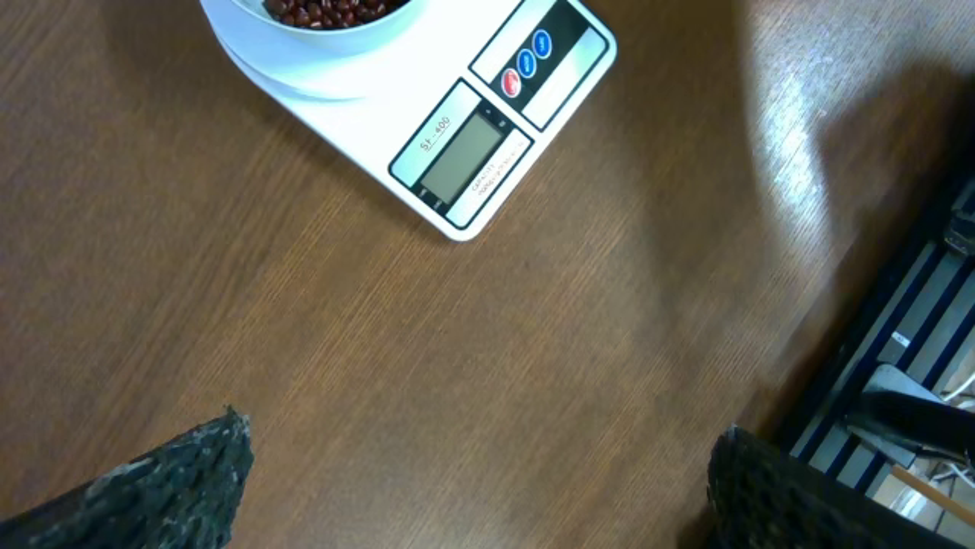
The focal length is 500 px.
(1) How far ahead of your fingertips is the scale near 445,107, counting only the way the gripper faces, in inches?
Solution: Roughly 8.6 in ahead of the tips.
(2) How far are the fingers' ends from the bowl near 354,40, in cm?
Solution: Estimated at 20.9 cm.
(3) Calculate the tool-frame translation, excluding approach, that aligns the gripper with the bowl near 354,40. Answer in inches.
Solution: Go 2.5 in left and 2.7 in up.
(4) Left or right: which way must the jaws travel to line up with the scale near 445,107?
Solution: Left, judging by the image.
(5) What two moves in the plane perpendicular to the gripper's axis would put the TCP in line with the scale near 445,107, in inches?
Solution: You'd move 0.9 in left and 1.4 in up.
